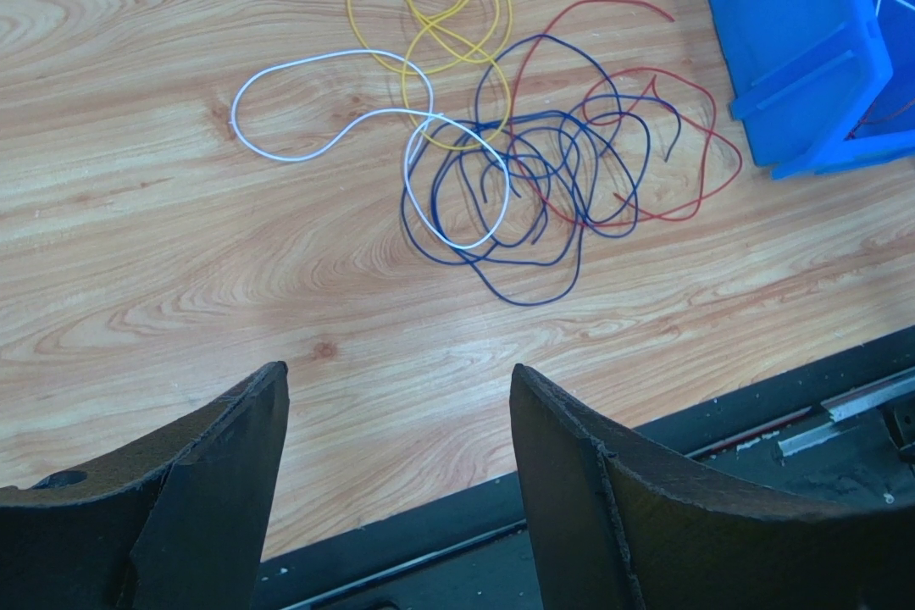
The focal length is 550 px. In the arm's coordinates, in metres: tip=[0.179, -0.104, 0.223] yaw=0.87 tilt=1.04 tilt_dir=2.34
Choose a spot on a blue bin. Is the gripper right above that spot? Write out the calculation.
Blue bin: at (832, 64)
Spot straight below the gripper: (342, 388)
Offset right in the image ≈ 0.308 m
Offset up in the image ≈ 0.212 m
Image right, in the arm's axes = (cos(yaw), sin(yaw)) = (cos(0.87), sin(0.87)) = (0.645, 0.764)
Image up, in the arm's axes = (-sin(yaw), cos(yaw)) = (-0.764, 0.645)
Move = offset right * image right + offset up * image up = 0.308 * (0.645, 0.764) + 0.212 * (-0.764, 0.645) = (0.037, 0.372) m
New position = tip + move = (0.179, -0.104) + (0.037, 0.372) = (0.216, 0.268) m
Length of the move = sqrt(0.037^2 + 0.372^2) = 0.374 m
Lined up (within 0.02 m)? 0.374 >= 0.02, so no
